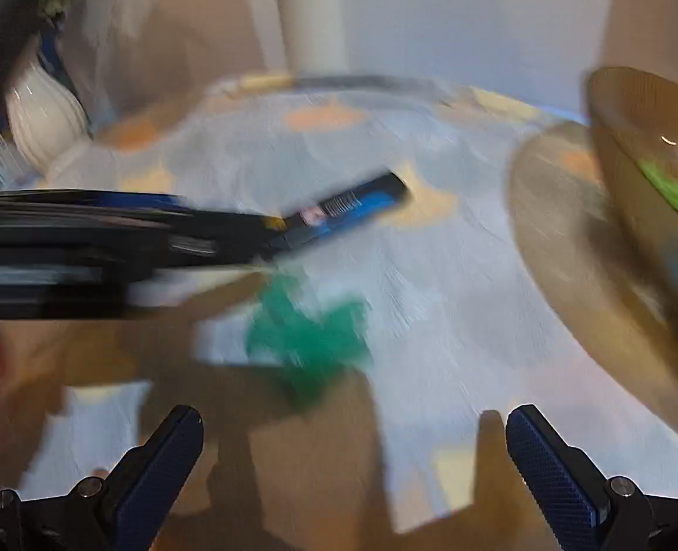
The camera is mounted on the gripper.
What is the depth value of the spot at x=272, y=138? 217 mm
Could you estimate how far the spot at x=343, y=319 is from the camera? 138 mm
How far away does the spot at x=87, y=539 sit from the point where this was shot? 42 mm
